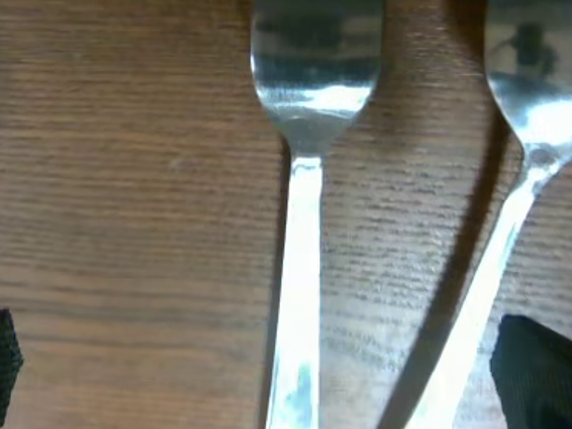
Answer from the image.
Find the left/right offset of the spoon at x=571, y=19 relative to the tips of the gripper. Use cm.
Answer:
6.4 cm right
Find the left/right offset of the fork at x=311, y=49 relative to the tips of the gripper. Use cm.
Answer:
1.2 cm right
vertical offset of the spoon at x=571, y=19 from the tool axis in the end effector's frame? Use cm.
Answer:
5.5 cm up
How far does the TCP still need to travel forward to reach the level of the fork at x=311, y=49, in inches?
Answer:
approx. 1.1 in
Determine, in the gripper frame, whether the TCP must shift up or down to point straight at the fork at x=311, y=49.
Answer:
up
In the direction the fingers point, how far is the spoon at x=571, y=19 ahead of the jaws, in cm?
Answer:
approx. 3.0 cm
